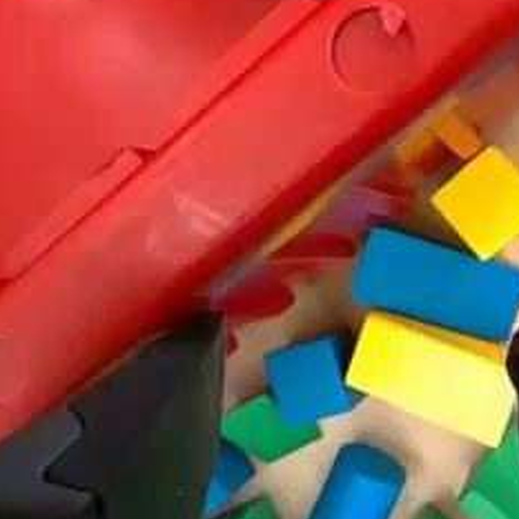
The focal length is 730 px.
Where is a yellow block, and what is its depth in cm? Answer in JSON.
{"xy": [428, 377], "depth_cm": 26.5}
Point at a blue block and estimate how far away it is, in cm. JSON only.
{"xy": [439, 279], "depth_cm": 27.6}
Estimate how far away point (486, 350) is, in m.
0.27
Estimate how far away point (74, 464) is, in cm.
6.2
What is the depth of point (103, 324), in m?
0.09
